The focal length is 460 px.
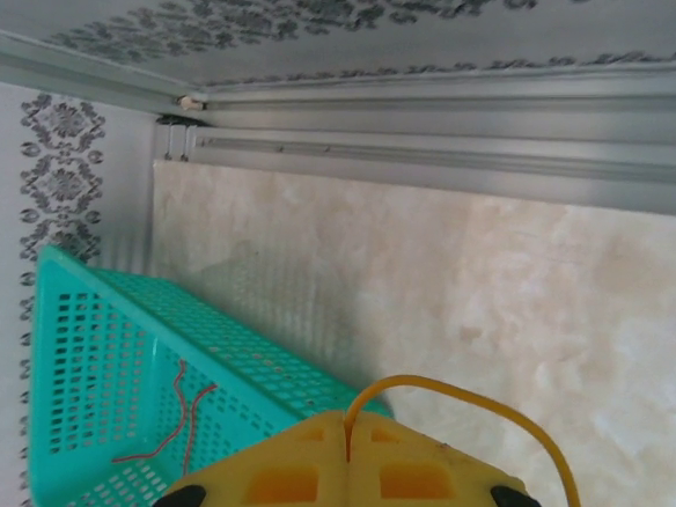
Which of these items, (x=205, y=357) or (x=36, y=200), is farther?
(x=36, y=200)

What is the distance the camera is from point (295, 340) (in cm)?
34.9

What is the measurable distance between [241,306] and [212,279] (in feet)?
0.146

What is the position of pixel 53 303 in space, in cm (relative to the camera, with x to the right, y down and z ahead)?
(-25.0, 4.4, 40.1)

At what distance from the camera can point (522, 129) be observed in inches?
10.38

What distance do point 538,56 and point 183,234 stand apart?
13.03 inches

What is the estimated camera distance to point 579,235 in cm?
22.3

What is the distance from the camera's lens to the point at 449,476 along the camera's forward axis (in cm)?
6.7

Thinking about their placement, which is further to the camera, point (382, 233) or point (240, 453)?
point (382, 233)

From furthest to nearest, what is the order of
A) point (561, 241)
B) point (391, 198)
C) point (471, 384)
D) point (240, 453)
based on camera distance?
point (391, 198)
point (471, 384)
point (561, 241)
point (240, 453)

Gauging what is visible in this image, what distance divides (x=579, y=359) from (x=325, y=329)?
0.550ft

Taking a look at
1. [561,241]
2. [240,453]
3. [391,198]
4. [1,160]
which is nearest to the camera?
[240,453]

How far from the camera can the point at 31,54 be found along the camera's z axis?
373 millimetres

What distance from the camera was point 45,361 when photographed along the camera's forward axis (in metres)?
0.411

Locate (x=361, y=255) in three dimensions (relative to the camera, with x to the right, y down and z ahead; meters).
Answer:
(0.016, 0.001, 0.308)

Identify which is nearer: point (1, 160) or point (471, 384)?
point (471, 384)

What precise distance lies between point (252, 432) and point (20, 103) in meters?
0.349

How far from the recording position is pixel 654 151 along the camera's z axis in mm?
219

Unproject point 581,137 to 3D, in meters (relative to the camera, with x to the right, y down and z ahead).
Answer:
(0.131, -0.063, 0.242)

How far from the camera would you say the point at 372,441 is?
0.250 feet

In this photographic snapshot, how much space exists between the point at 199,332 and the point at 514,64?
10.19 inches

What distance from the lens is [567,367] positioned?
228mm

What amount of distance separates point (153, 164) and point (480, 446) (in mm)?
430
